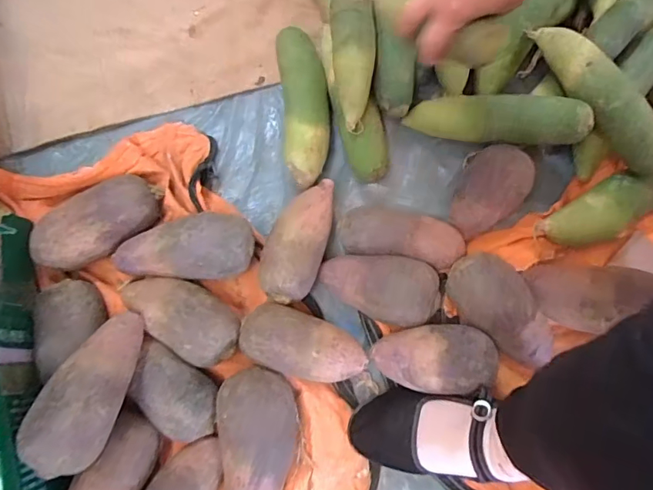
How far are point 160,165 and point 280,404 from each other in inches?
13.41

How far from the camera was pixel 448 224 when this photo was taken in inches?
23.29

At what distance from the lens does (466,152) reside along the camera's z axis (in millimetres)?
639

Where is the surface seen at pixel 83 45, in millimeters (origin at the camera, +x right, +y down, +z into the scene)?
(-337, -276, 677)

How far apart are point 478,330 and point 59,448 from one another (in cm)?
42.4

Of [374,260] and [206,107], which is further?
[206,107]

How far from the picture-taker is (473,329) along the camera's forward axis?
535 mm

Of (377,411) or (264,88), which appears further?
(264,88)

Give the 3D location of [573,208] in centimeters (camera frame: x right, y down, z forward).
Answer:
(29.0, -4.3, 57.4)

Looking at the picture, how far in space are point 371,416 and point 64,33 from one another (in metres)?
0.65

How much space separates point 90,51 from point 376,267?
497 millimetres

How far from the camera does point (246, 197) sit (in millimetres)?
636

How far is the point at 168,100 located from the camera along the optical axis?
0.66 m

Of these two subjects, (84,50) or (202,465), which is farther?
(84,50)

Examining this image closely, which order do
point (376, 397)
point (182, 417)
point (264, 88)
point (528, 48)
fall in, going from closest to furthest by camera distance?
1. point (182, 417)
2. point (376, 397)
3. point (528, 48)
4. point (264, 88)

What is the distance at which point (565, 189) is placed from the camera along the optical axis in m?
0.62

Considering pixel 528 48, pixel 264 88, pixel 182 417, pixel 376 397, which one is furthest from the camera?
pixel 264 88

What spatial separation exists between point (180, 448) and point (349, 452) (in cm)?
18.5

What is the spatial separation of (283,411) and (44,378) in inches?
9.84

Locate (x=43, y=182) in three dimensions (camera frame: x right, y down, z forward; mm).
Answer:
(-346, -77, 597)

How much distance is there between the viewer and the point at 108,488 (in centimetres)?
47.2

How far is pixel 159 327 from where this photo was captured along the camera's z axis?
0.53m

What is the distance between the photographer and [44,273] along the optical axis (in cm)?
60.0
